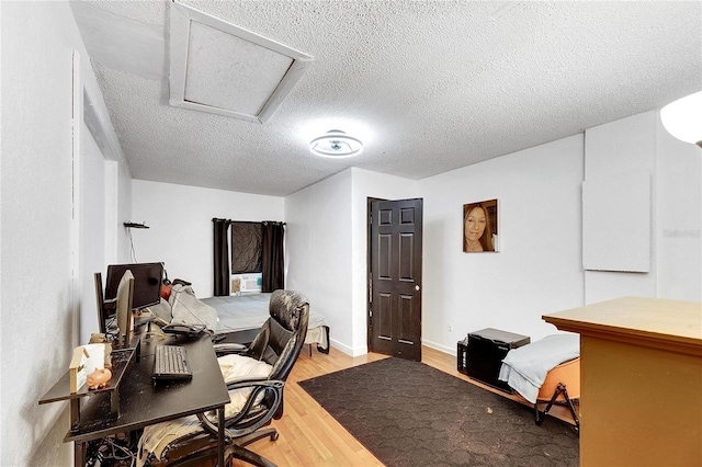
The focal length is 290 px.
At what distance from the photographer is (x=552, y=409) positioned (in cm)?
252

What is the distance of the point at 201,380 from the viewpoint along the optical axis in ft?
4.53

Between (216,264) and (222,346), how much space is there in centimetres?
321

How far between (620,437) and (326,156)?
275 cm

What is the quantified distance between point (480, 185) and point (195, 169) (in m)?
3.72

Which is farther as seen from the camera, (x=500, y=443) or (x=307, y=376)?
(x=307, y=376)

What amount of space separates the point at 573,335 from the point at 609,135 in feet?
5.80

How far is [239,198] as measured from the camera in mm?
5473

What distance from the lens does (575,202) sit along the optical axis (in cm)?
281

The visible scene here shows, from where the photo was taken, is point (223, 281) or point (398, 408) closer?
point (398, 408)

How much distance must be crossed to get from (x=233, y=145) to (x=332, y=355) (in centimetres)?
282

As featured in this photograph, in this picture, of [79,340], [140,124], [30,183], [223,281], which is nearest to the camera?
[30,183]

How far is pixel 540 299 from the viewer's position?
3021 millimetres

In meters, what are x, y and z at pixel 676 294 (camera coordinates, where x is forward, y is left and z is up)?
(2.20, -2.44, -0.46)

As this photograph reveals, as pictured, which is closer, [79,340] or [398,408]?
[79,340]

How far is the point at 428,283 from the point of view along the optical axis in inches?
168

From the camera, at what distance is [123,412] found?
1091mm

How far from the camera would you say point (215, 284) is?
509 cm

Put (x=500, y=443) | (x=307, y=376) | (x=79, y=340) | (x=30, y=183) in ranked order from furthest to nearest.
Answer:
(x=307, y=376) → (x=500, y=443) → (x=79, y=340) → (x=30, y=183)

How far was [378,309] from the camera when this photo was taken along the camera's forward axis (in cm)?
396

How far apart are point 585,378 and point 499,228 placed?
2841mm

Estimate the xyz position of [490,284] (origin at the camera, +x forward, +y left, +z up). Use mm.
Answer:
(3467, -1657, -604)

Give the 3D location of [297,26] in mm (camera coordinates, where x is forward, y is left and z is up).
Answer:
(1428, 260, 1009)
